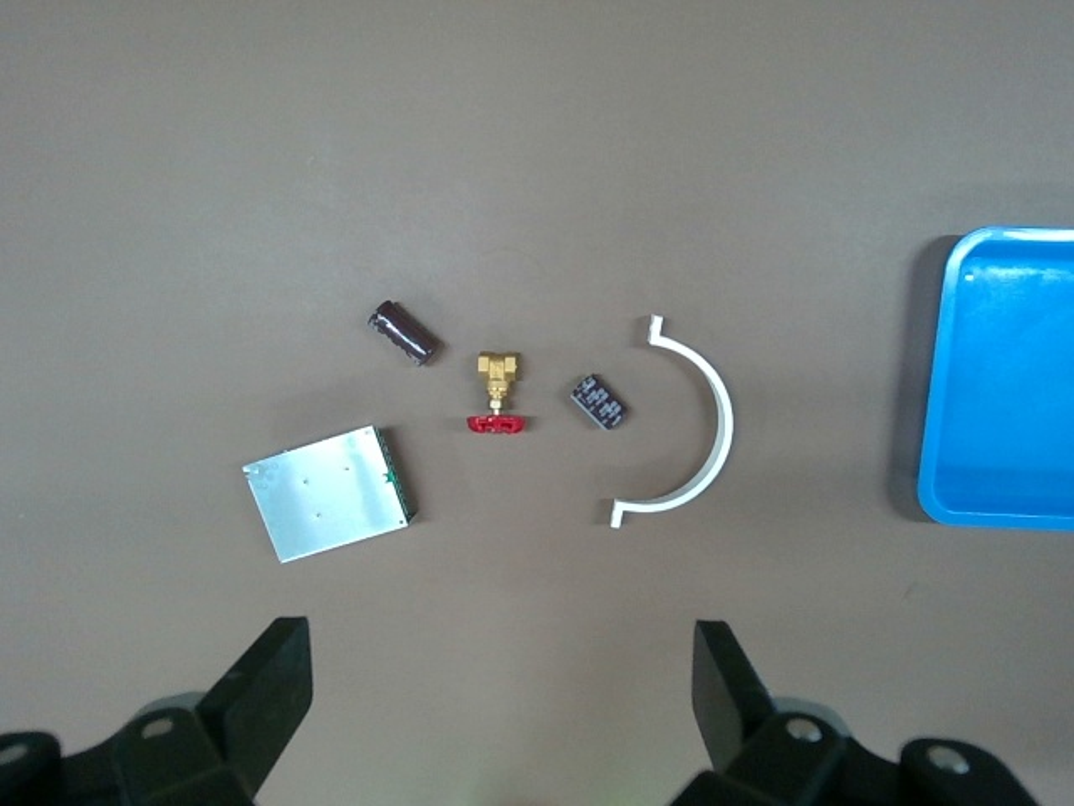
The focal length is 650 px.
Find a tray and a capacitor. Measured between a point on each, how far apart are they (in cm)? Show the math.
Tray: pixel (1009, 387), depth ~ 59.3 cm
Capacitor: pixel (403, 331), depth ~ 58.7 cm
Gap across the image ~ 55.7 cm
Depth gap = 59.3 - 58.7 = 0.6 cm
Distance = sqrt(gap across the image**2 + depth gap**2) = sqrt(55.7**2 + 0.6**2) = 55.7 cm
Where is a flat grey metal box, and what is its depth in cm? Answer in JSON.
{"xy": [329, 489], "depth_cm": 59.5}
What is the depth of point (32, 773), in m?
0.09
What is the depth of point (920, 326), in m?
0.59
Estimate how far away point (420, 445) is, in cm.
62.5
